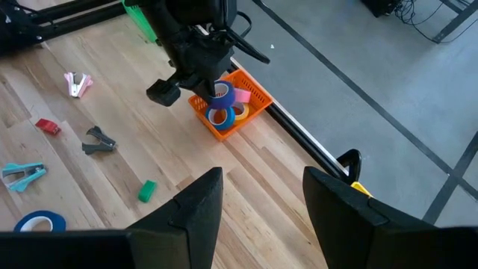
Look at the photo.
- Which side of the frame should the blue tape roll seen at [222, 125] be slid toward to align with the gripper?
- right
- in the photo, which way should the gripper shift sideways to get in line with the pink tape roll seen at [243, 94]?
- left
